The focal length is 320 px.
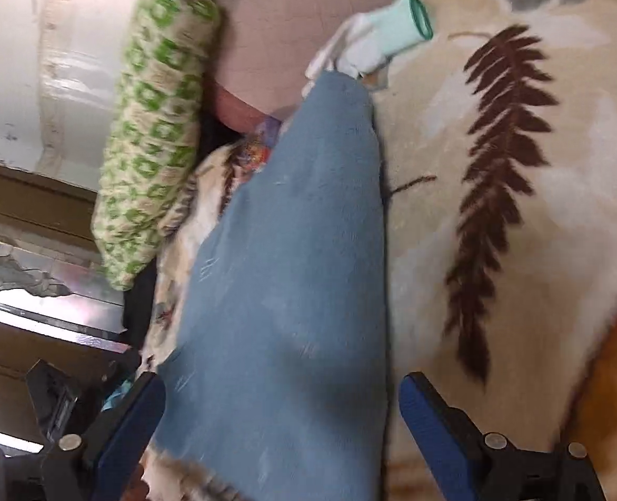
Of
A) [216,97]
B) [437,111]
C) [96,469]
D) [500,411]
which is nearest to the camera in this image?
[96,469]

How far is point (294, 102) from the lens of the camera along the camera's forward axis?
390mm

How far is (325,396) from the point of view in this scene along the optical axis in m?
0.154

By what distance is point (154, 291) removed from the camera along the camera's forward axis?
0.614 m

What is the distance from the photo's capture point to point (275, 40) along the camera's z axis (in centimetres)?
32.1

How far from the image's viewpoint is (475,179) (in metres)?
0.161

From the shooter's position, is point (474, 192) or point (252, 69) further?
point (252, 69)

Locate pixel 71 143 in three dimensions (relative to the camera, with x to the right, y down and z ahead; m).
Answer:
(-0.853, -0.424, 0.918)

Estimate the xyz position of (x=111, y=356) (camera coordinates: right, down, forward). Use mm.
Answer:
(-722, 378, 994)

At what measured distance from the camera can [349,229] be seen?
0.192 m

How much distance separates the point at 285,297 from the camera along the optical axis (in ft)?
0.634

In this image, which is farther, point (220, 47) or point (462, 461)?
point (220, 47)

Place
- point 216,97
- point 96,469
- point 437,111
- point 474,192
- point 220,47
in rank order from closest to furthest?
point 96,469
point 474,192
point 437,111
point 220,47
point 216,97

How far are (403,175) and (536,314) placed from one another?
0.125 m

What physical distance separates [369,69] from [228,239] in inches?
8.57

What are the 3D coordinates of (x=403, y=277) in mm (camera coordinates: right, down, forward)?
(55, 15, 182)

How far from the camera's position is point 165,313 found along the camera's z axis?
0.574 m

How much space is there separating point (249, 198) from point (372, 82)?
0.558ft

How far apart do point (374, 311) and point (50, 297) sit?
121.8 cm

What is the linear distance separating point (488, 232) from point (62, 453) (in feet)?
0.621

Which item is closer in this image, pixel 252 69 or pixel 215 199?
pixel 252 69

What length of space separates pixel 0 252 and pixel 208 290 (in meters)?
1.133

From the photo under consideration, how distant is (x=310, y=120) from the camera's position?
24.3cm
